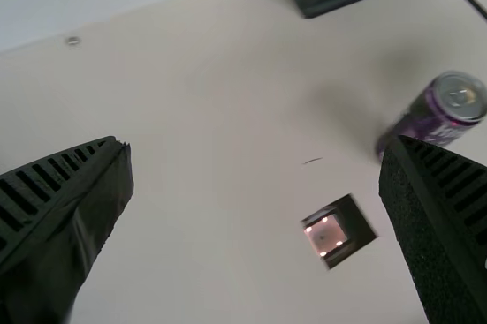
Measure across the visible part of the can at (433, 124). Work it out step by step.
Actual span ≈ 5.8 cm
Endpoints: (415, 99), (447, 144)
Span in the image = √((447 − 415)² + (144 − 99)²) = 55 px
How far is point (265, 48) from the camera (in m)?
0.50
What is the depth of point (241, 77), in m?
0.47
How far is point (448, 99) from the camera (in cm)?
31.6
